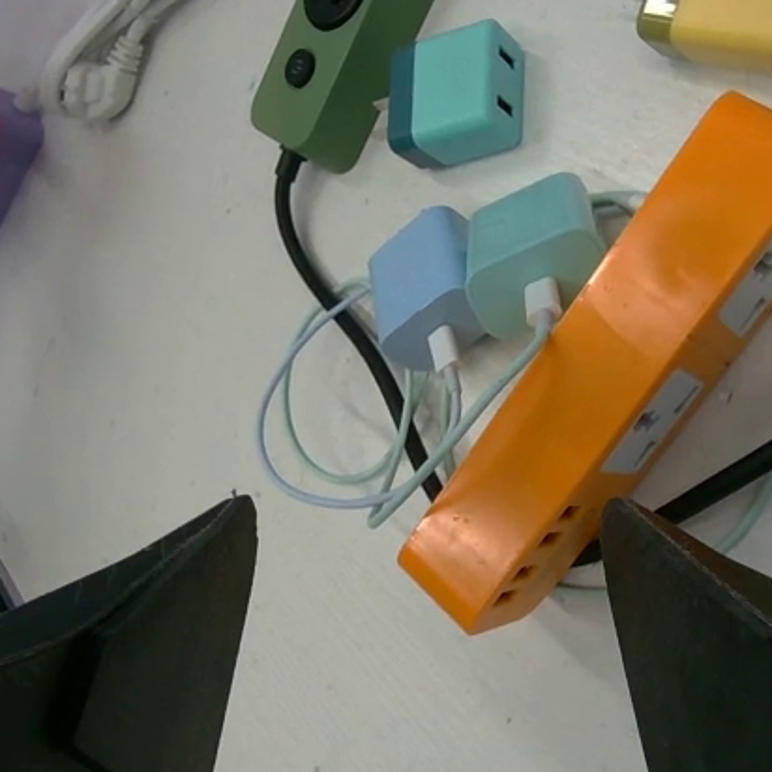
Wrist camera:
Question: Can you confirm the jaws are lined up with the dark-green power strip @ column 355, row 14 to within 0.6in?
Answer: no

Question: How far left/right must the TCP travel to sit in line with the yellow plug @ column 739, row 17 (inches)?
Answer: 3.3in right.

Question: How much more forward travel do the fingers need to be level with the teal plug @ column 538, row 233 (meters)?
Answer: Around 0.096m to go.

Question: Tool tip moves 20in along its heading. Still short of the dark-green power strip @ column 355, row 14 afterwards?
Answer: no

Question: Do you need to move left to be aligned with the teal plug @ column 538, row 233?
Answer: no

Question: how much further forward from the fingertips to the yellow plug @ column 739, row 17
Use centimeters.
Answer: It's 13.2cm.

